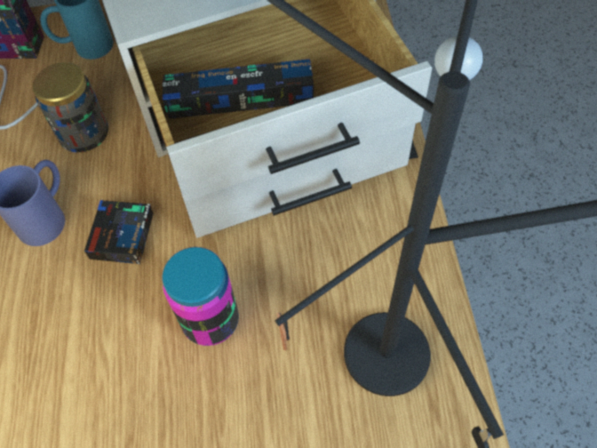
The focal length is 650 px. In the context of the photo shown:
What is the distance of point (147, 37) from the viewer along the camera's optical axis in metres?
0.792

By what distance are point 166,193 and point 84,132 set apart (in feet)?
0.506

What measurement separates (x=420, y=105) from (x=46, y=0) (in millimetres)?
2527

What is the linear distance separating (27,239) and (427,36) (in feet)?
6.030

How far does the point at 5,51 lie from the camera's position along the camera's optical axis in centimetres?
108.8

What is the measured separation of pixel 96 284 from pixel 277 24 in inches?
17.85

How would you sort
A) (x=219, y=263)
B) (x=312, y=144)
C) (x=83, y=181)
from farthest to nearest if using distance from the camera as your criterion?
1. (x=83, y=181)
2. (x=312, y=144)
3. (x=219, y=263)

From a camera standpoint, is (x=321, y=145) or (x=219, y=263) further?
(x=321, y=145)

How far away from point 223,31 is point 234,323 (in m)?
0.426

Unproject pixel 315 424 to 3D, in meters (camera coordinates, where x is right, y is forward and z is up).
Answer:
(0.020, 0.771, -0.238)

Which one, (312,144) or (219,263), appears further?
(312,144)

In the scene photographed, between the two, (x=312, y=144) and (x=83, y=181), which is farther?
(x=83, y=181)

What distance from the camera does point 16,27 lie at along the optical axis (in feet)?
3.411

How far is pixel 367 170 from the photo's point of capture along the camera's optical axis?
915 mm

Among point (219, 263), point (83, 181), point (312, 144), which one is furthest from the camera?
point (83, 181)

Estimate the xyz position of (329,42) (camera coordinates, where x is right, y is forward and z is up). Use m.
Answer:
(0.020, 0.430, 0.120)

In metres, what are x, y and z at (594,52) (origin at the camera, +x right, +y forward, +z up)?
(1.024, 2.298, 0.595)

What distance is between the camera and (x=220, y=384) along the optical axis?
0.798m

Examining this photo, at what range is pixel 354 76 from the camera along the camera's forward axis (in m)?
0.886

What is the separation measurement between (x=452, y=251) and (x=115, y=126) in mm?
551

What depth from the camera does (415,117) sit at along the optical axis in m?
0.832

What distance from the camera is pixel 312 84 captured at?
2.728ft

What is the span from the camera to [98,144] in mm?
988
